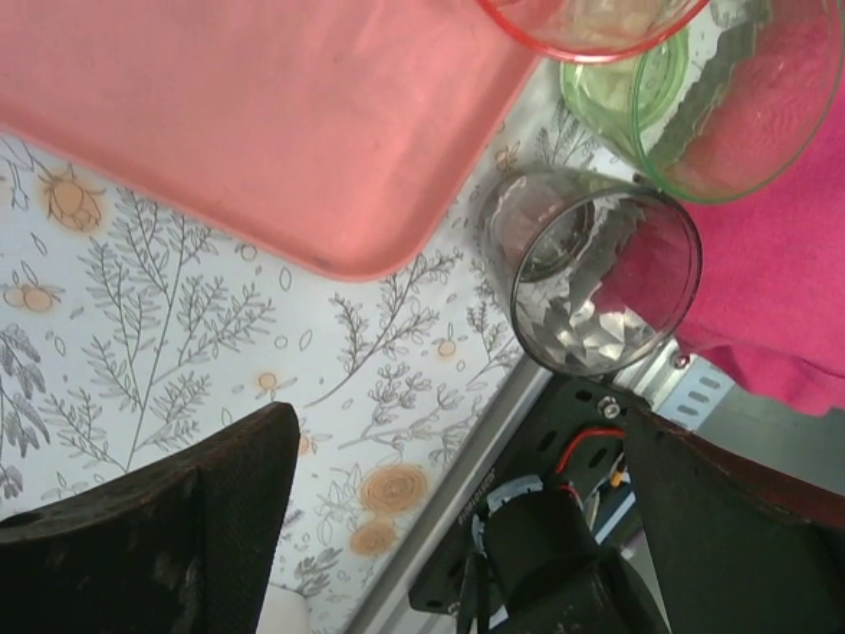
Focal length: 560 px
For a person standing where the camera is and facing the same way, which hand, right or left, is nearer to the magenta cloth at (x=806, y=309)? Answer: Right.
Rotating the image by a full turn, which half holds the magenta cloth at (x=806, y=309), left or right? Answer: Right.
